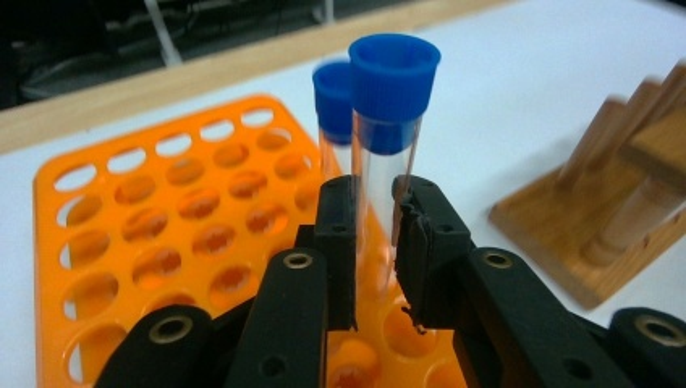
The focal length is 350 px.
Q1. I'm trying to tell which is farther from the camera, point (470,25) or the orange rack at (162,241).
A1. point (470,25)

Q2. I'm trying to tell which is farther from the camera, point (183,233) or point (23,113).
A2. point (23,113)

Q3. I'm trying to tell which is farther from the camera, point (573,181) or point (84,143).
A3. point (84,143)

